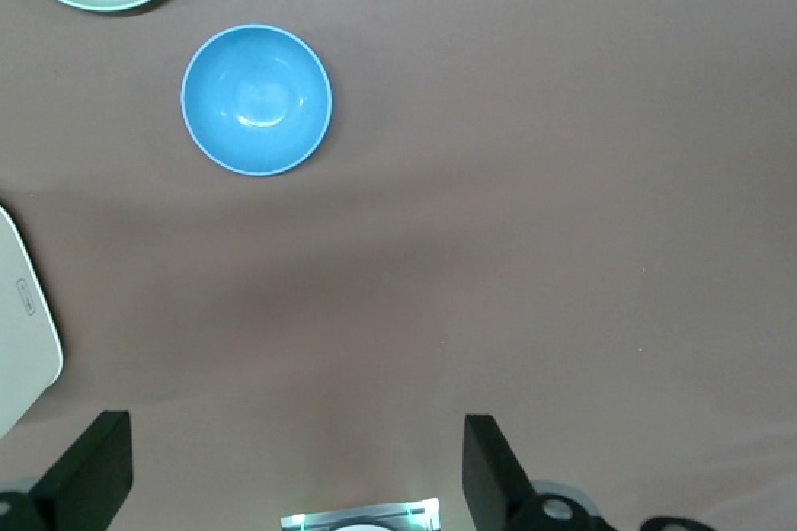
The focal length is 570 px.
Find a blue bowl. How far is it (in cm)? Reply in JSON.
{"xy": [255, 86], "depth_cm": 54.5}
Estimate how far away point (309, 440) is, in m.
0.67
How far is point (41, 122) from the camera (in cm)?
55.9
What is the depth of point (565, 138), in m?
0.57
